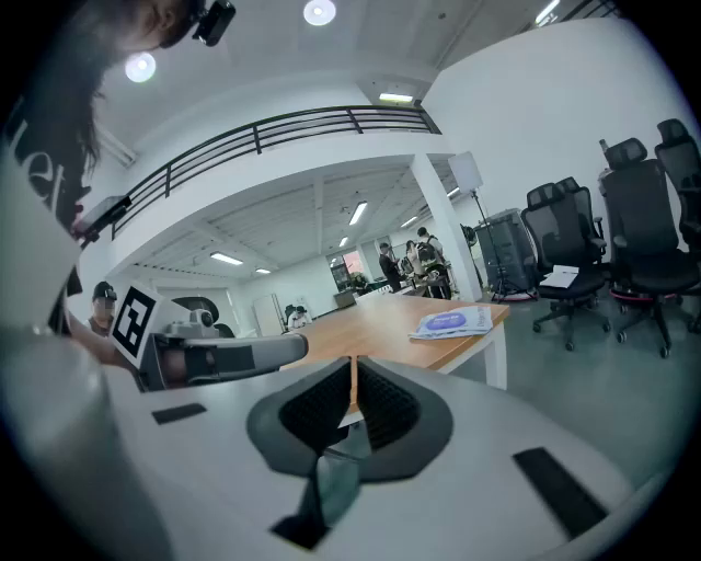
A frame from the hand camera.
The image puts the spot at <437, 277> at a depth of 2.10 metres.
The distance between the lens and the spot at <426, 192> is 2.26 metres.
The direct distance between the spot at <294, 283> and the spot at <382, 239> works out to 3.31 metres.
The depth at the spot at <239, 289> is 5.10 metres.
